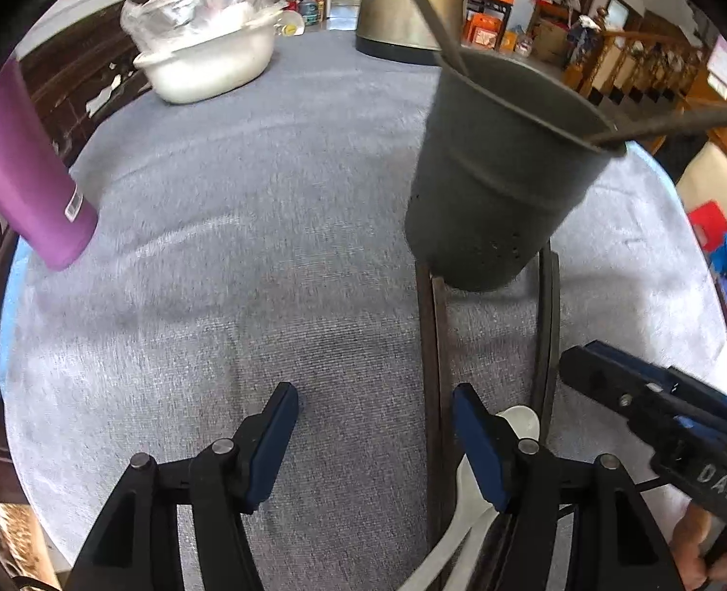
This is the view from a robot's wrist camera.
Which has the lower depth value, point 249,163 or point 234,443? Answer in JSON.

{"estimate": "point 234,443"}

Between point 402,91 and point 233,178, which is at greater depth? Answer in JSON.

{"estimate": "point 402,91"}

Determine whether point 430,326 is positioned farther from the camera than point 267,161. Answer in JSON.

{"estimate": false}

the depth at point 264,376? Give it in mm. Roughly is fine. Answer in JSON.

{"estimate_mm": 119}

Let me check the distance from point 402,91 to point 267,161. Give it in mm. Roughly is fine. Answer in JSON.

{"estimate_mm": 165}

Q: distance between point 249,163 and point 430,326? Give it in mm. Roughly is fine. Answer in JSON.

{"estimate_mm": 158}

